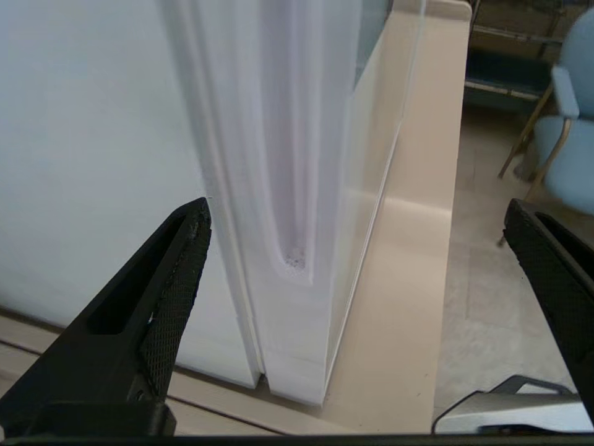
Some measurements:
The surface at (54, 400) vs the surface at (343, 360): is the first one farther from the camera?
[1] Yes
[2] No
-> [2]
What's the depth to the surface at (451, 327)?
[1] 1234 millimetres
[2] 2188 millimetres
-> [1]
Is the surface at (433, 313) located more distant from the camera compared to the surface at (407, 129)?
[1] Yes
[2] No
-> [2]
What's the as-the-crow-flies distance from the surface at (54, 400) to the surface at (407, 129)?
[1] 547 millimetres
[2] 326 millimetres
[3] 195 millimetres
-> [1]
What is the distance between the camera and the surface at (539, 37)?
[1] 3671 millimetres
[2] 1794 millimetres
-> [2]
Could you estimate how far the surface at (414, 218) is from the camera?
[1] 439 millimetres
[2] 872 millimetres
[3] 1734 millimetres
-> [1]
